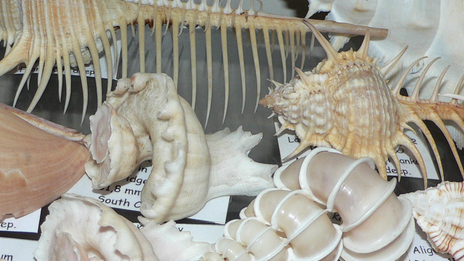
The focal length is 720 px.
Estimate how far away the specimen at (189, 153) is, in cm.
23.0
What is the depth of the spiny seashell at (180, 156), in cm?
23.0
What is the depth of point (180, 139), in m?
0.215
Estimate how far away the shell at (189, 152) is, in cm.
23.0
